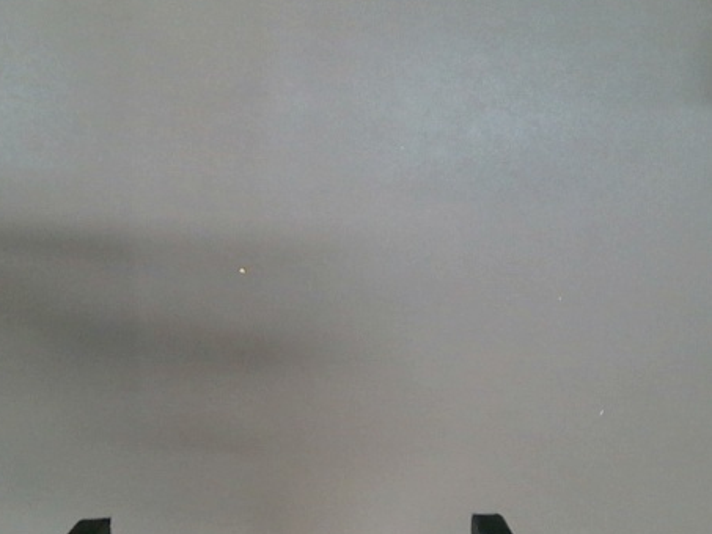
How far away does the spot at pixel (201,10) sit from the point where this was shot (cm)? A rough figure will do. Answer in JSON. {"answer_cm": 56}
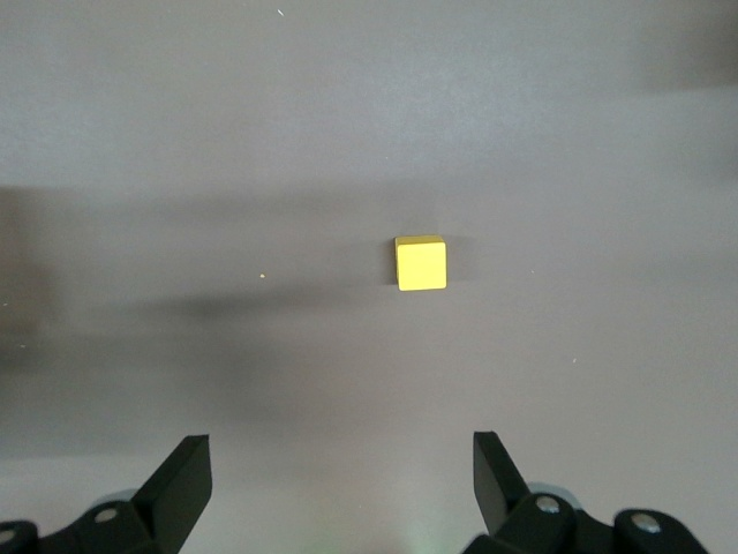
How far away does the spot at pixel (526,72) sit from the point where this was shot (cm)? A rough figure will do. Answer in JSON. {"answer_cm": 45}
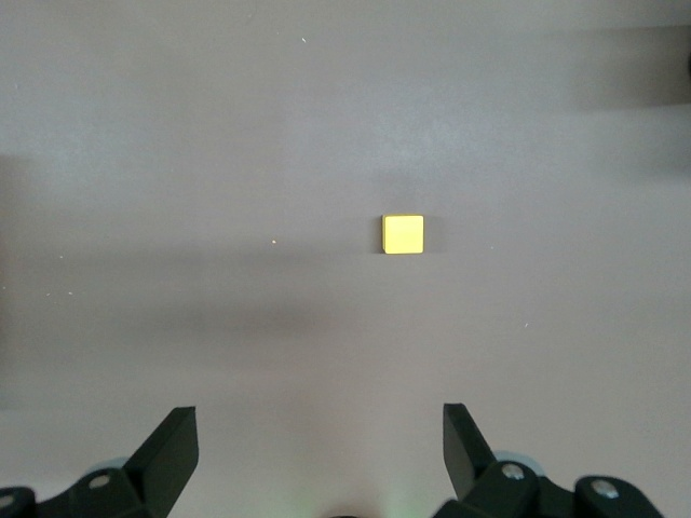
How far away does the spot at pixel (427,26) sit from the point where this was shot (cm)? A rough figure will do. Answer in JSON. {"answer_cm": 55}
